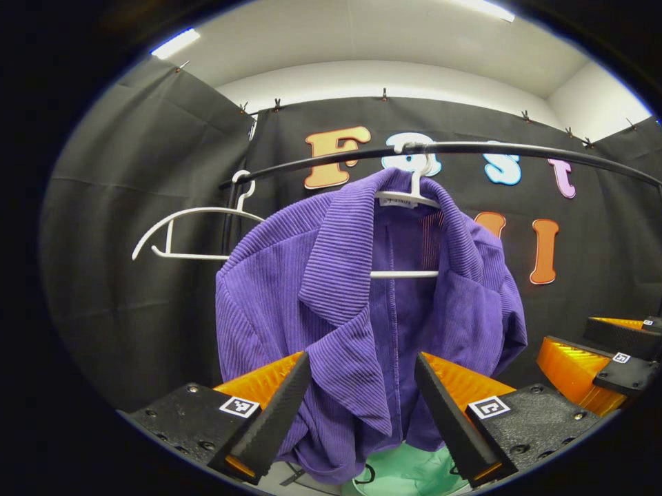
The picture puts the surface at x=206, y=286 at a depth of 74 centimeters.
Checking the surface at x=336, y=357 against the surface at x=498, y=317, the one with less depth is the surface at x=336, y=357.
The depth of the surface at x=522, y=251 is 59 centimeters.
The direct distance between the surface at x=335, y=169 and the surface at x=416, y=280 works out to 73 centimeters.
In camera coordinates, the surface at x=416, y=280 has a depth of 28 centimeters.
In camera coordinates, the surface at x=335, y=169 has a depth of 86 centimeters.
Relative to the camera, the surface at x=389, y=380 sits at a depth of 27 centimeters.
